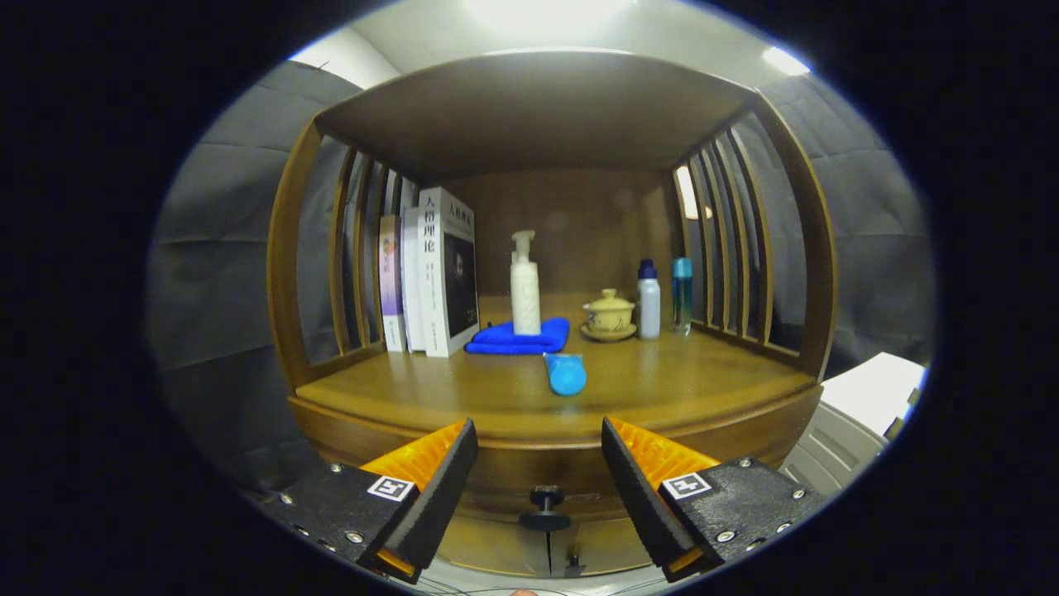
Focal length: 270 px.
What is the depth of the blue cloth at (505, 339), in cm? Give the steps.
Real size ≈ 14.0 cm
Opposite edges: (469, 343), (567, 334)
Size in pixels = √((567 - 469)² + (343 - 334)²) = 98 px
Depth = focal length · real size / size in pixels = 270 · 14.0 / 98 = 38.6 cm
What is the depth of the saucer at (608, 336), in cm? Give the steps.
Real size ≈ 7.9 cm
Opposite edges: (582, 332), (634, 332)
Size in pixels = 634 - 582 = 52 px
Depth = focal length · real size / size in pixels = 270 · 7.9 / 52 = 41.0 cm
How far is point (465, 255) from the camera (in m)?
0.429
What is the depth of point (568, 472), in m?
0.147
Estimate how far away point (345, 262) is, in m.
0.302
